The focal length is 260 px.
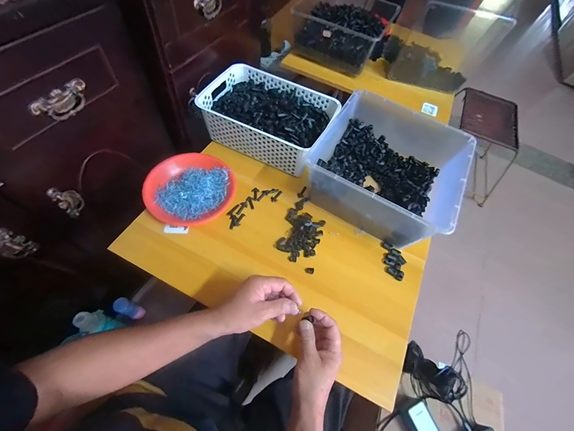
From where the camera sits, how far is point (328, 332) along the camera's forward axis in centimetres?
41.3

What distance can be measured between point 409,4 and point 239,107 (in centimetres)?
73.1

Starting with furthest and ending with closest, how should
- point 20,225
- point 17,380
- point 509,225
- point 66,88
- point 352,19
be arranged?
point 509,225 → point 352,19 → point 20,225 → point 66,88 → point 17,380

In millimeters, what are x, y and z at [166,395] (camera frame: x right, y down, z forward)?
(-208, 310, 448)

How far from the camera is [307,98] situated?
67.7 centimetres

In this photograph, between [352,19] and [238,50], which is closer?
[238,50]

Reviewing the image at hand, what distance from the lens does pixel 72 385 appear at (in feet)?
1.080

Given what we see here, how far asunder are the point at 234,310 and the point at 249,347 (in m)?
0.518

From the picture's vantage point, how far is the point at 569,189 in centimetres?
149.6

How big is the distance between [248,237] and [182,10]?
0.465 metres

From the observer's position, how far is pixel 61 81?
0.402 metres

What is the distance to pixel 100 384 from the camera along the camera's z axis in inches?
13.62

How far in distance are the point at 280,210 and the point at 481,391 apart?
73.5cm

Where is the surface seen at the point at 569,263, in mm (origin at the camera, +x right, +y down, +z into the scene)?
(1721, 295, 1581)

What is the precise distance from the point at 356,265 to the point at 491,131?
3.572ft

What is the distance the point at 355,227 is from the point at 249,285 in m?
0.306

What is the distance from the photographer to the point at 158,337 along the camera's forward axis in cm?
36.1

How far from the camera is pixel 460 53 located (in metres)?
0.950

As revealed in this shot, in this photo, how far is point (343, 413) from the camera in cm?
52.7

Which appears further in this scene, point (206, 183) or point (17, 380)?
point (206, 183)

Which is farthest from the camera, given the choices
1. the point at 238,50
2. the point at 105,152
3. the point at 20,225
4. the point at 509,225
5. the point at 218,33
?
the point at 509,225

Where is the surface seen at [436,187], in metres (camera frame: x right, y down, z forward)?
(0.362, -0.067, 0.628)

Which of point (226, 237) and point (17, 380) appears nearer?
point (17, 380)
